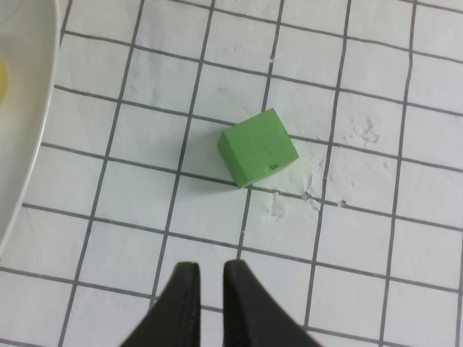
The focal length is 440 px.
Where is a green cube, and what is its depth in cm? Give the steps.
Pixel: (256, 146)
Opposite edges: (225, 163), (287, 133)
Apparent size = √((287 - 225)² + (163 - 133)²) = 69 px
True size ≈ 4.3 cm
Distance from the camera = focal length · true size / apparent size = 440 · 4.3 / 69 = 27.4 cm
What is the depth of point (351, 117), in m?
0.300
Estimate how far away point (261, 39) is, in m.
0.309
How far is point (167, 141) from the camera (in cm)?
29.0
